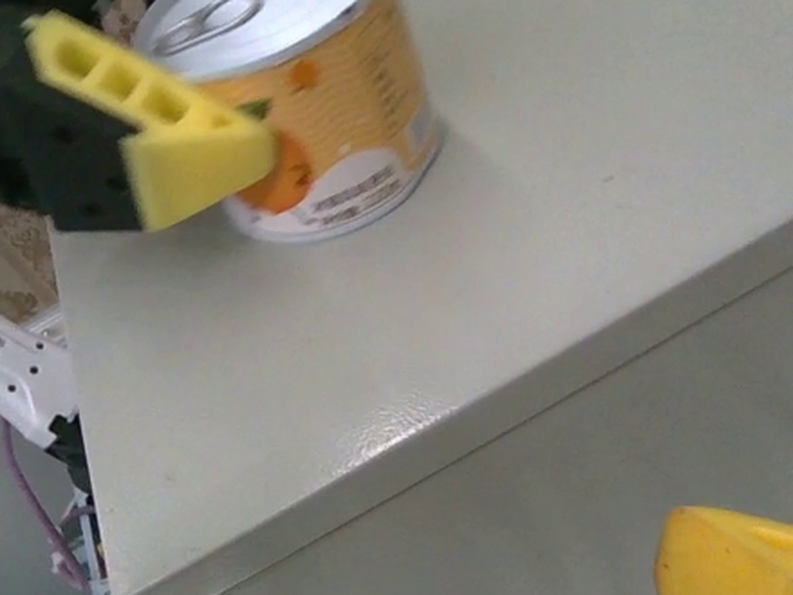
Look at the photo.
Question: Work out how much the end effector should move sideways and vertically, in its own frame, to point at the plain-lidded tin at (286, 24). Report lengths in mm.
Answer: The gripper should go 3 mm to the left and 55 mm up.

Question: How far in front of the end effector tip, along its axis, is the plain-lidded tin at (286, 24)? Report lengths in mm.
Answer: 115 mm more.

